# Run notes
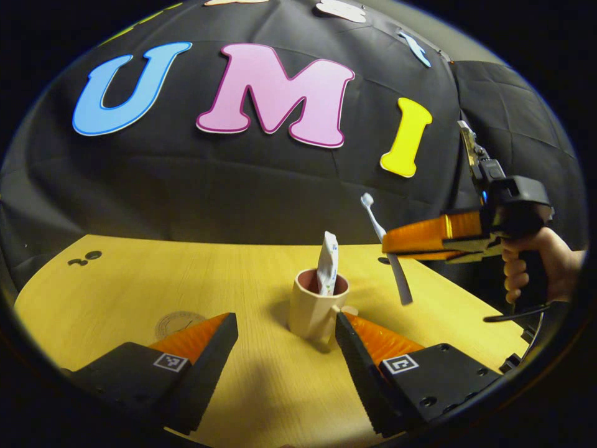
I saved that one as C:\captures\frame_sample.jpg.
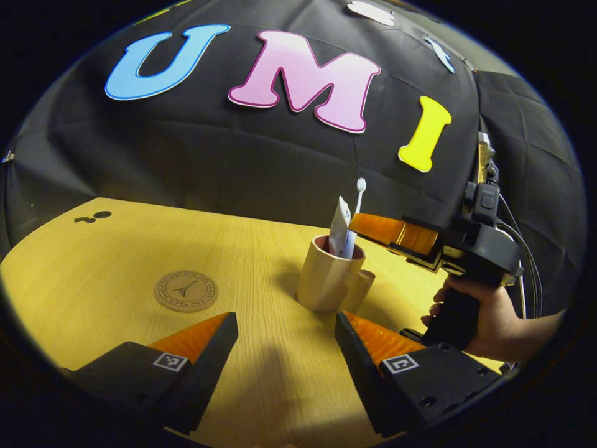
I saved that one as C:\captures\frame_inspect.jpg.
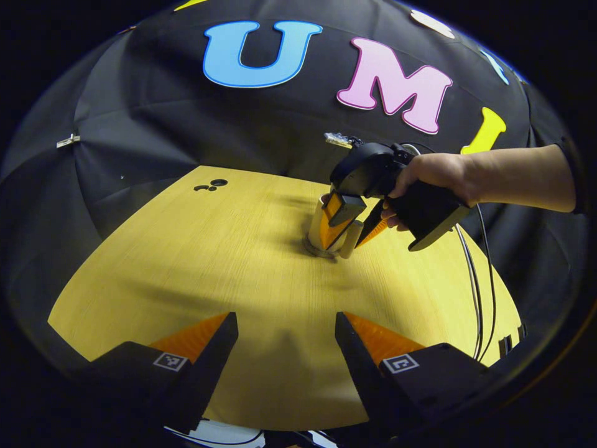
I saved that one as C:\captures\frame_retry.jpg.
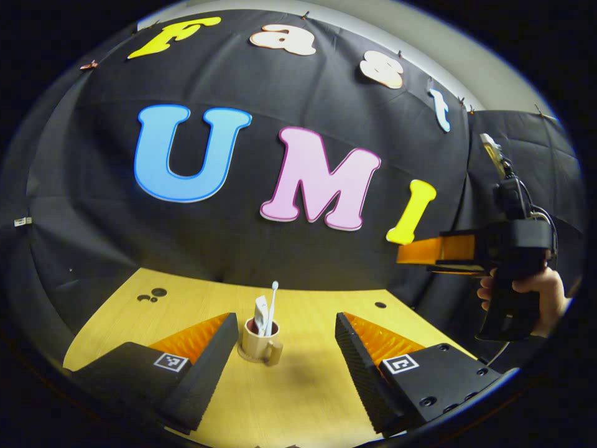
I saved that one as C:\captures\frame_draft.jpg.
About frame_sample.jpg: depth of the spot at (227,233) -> Approximately 49.3 cm.
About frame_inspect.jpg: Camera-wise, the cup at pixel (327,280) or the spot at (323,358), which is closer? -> The spot at (323,358) is closest.
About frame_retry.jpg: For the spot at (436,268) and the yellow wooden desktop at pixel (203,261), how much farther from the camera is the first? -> About 9.1 cm.
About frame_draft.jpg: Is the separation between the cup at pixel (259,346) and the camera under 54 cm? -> yes
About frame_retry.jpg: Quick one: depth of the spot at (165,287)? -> 24.6 cm from the camera.
